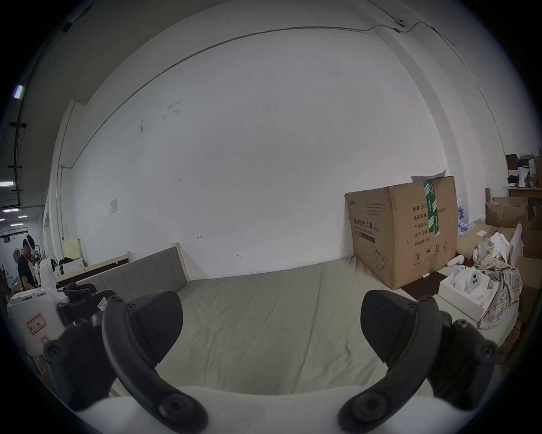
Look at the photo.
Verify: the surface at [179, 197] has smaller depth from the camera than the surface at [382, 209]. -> No.
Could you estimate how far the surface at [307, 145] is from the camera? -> Approx. 1.160m.
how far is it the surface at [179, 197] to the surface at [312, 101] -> Approx. 1.459m.
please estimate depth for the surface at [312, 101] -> Approx. 1.116m.
